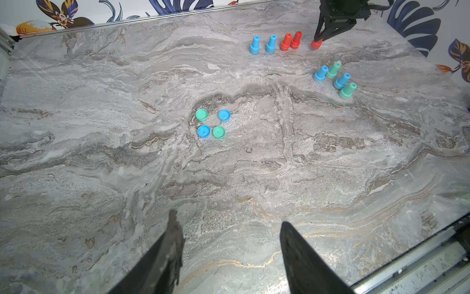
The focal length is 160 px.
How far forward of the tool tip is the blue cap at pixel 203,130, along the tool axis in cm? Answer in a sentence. The approach-axis offset between the TCP and the blue cap at pixel 203,130 is 25.5 centimeters.
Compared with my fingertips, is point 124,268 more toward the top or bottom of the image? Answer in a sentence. Point 124,268 is closer to the bottom edge than the fingertips.
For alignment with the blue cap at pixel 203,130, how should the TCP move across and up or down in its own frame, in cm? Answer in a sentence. It's 5.9 centimeters to the left and 5.4 centimeters down in the gripper's frame.
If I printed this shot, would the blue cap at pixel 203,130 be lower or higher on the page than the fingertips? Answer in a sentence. In the shot, the blue cap at pixel 203,130 appears higher than the fingertips.
